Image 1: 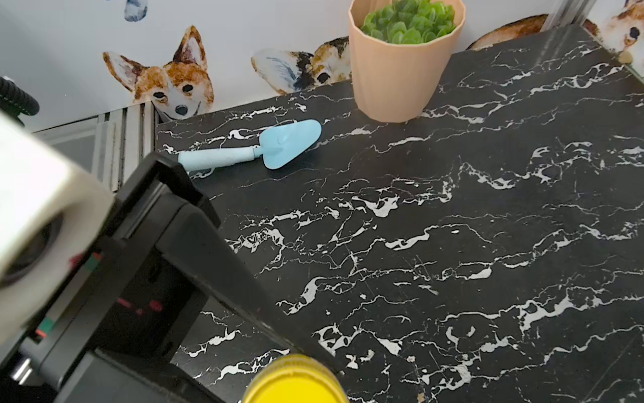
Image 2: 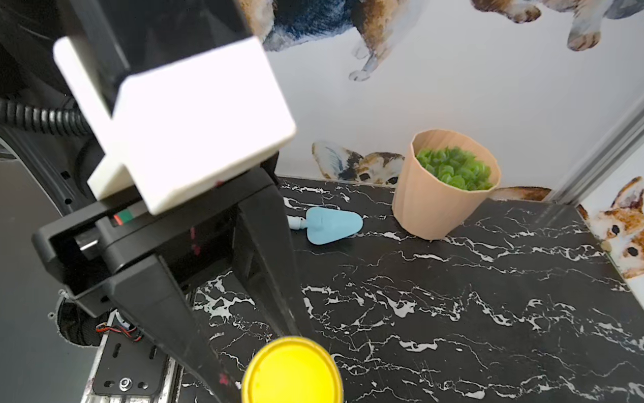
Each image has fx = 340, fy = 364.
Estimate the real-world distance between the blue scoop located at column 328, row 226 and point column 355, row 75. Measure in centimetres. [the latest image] Approximately 22.3 cm.
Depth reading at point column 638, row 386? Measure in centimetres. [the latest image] Approximately 47.3 cm.
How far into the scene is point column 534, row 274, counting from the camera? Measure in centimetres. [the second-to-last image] Approximately 37.7 cm.
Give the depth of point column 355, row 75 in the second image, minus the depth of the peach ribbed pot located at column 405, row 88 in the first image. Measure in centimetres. 11.1 cm.
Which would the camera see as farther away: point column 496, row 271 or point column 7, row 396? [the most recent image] Point column 496, row 271.
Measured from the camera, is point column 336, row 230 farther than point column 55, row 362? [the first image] Yep.
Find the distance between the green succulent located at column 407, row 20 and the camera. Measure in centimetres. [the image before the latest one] Approximately 42.7 cm.
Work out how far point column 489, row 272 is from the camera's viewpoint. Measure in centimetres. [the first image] Approximately 38.0 cm.
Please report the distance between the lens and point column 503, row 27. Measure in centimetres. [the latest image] Approximately 53.0 cm.
